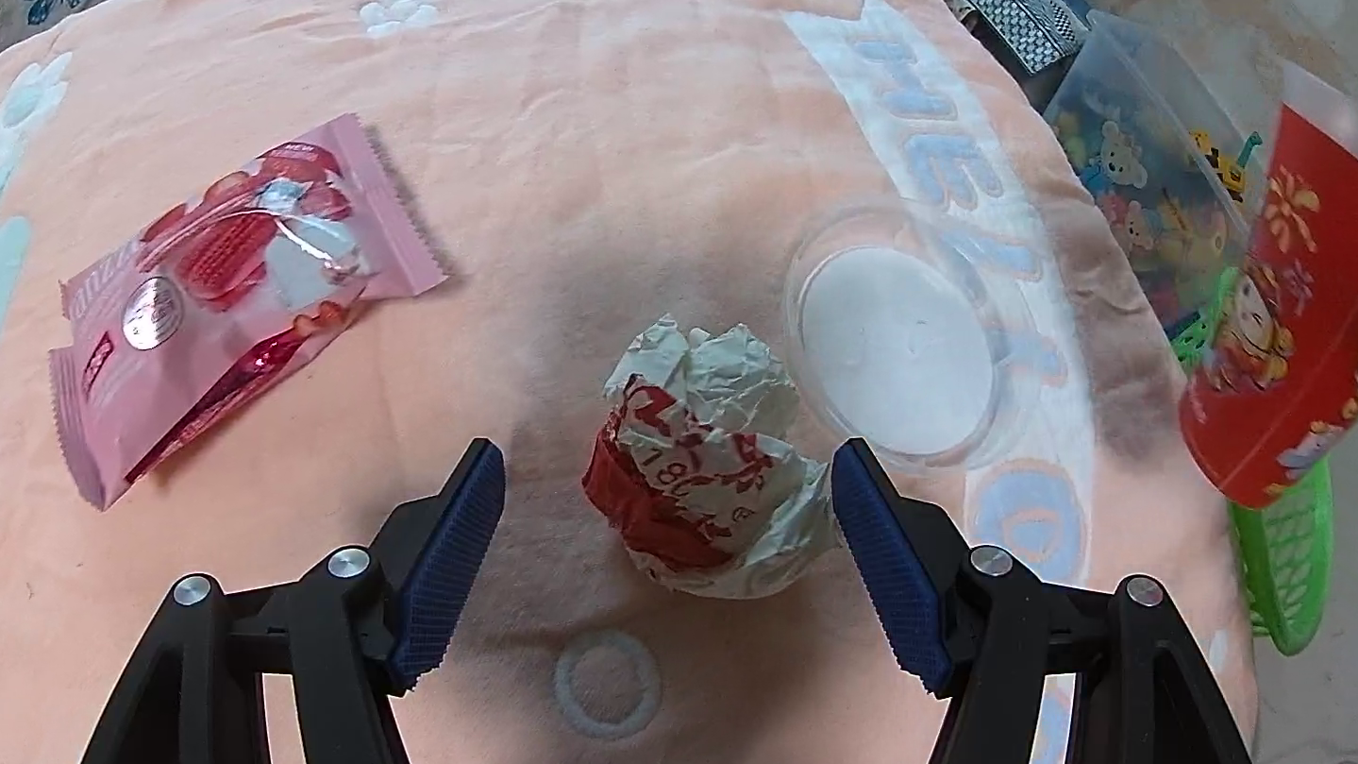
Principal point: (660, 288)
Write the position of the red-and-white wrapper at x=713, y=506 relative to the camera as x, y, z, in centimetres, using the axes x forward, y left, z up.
(10.7, -1.0, -4.0)
